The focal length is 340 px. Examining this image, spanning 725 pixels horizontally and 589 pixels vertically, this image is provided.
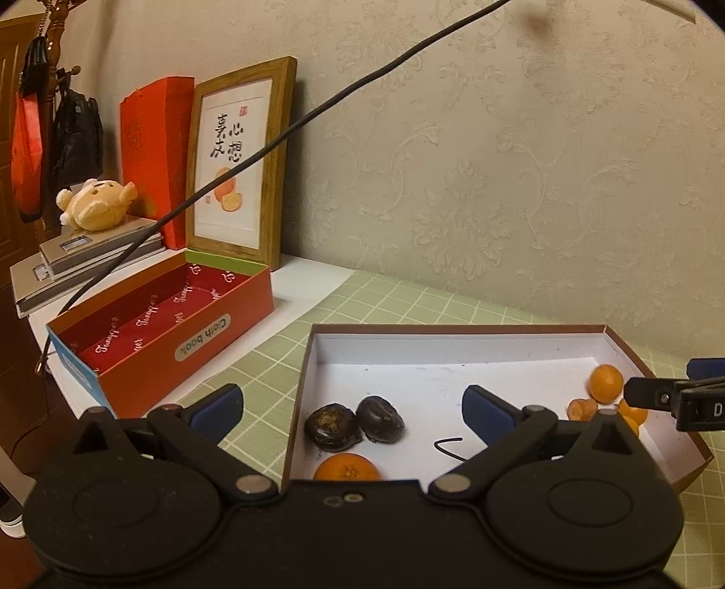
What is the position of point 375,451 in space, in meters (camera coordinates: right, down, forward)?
(0.015, 0.104, 0.230)

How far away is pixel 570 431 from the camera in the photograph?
3.16 inches

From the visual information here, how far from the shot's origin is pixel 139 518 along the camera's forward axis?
0.042 m

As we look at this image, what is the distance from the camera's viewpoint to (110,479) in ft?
0.164

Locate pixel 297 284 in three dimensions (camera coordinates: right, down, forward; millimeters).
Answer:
(-83, -35, 477)

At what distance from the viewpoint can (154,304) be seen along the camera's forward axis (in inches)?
16.00

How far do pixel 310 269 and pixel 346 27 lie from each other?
0.388 m

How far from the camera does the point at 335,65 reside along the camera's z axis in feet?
1.328

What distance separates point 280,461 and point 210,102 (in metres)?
0.599

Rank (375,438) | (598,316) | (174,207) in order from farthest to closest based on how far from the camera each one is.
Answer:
1. (174,207)
2. (598,316)
3. (375,438)

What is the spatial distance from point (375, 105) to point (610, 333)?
0.416 m

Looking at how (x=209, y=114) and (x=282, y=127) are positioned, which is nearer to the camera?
(x=282, y=127)

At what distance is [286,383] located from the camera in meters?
0.294

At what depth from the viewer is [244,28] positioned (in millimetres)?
432

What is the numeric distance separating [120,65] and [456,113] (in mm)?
1026

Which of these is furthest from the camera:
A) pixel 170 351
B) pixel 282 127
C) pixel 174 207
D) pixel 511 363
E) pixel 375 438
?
pixel 174 207

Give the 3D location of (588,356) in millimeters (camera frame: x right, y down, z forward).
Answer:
(265, 54, 314)

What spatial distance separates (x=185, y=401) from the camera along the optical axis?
0.871ft

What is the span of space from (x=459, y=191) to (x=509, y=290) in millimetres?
151

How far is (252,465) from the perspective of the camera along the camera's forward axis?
8.43 inches

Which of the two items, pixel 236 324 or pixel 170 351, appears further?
pixel 236 324

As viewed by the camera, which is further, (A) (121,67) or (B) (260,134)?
(A) (121,67)

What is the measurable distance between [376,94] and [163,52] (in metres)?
0.611
